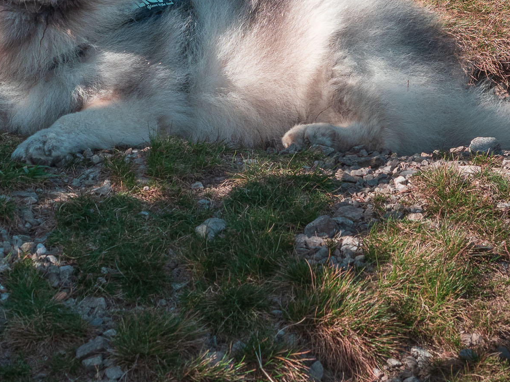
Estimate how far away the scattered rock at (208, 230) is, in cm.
290.4
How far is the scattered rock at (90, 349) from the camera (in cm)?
234.4
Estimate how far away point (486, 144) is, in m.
3.701
